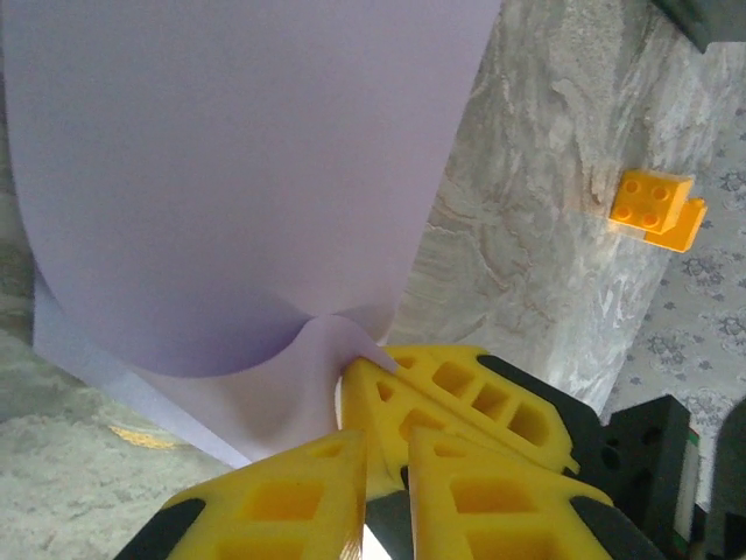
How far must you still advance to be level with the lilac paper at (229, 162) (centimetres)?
2.1
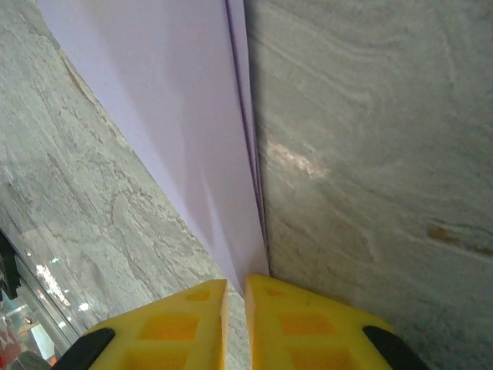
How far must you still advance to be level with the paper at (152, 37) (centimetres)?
2.4
